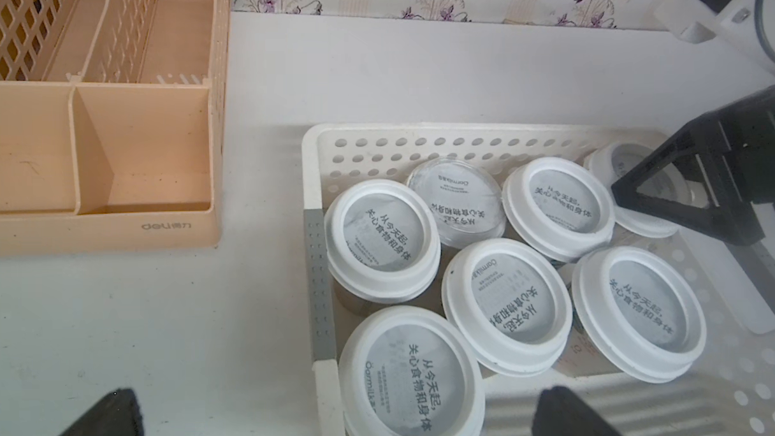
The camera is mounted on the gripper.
Ignoring left-right and up-down, how far ahead of the fingers along the gripper's axis is the peach slatted file organizer @ column 1, row 159? I need it in meters. Answer: 0.205 meters
Ignoring left-right and up-down, how far ahead of the fingers along the gripper's axis is the cup @ column 409, row 391? I need it in meters. Answer: 0.077 meters
How far sideways must you move the gripper to be aligned with the cup @ column 409, row 391? I need it in meters. Answer: right by 0.033 meters
From the jaws, how far left or right is the peach slatted file organizer @ column 1, row 159? I need it in meters. Answer: left by 0.234 meters
